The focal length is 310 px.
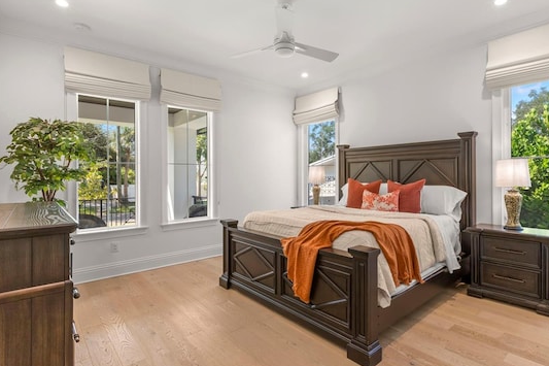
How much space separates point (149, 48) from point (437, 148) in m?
3.89

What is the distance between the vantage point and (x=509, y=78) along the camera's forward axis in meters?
3.12

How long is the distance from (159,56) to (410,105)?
11.5 ft

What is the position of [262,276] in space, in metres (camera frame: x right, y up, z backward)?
(-0.11, -0.90, -2.99)

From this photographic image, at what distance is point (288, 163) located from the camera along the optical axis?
5745 millimetres

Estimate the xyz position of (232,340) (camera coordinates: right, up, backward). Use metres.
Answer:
(-0.31, -1.18, -2.37)

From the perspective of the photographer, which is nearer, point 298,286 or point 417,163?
point 298,286

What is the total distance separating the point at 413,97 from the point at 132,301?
4.14 meters

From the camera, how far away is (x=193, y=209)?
186 inches

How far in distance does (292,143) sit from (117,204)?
121 inches

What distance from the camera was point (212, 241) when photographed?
477 centimetres

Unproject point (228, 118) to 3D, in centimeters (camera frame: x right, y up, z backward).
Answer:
(-73, 104, -490)

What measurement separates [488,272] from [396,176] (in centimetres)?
158

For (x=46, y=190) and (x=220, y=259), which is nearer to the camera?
(x=46, y=190)

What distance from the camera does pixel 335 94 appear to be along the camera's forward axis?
494cm

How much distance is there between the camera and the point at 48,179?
295cm

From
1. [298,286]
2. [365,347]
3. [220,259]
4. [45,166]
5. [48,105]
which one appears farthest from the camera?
[220,259]

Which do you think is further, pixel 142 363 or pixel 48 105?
pixel 48 105

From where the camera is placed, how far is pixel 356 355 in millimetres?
2053

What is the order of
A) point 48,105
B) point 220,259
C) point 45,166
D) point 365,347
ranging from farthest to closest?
point 220,259
point 48,105
point 45,166
point 365,347

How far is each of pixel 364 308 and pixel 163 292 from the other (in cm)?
223

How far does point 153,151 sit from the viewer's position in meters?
4.22

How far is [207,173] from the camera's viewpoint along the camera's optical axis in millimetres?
4802
